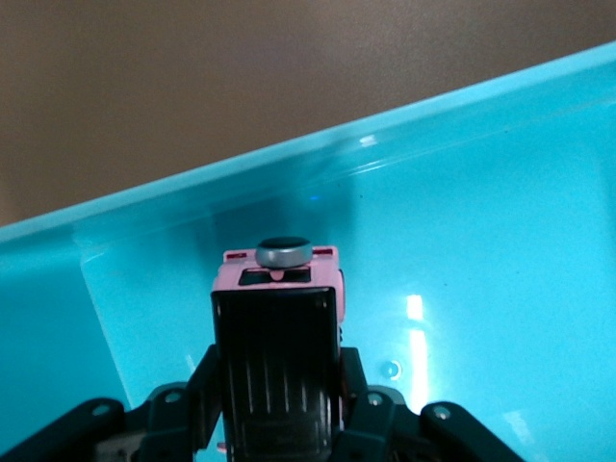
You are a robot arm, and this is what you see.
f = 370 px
(1) If I'm looking through this camera, how far away is the surface at (x=214, y=62)? Use metres.
Solution: Approximately 0.191 metres
(2) Give me the depth of the surface at (x=356, y=16). Use metres.
Solution: Approximately 0.186 metres
(3) Not the pixel distance, the real one: how far is the surface at (x=360, y=70) from the surface at (x=80, y=372)? Use metres.
Solution: Approximately 0.226 metres
(4) What's the range from the camera to the surface at (x=369, y=190)? Use metres.
Solution: Approximately 0.197 metres
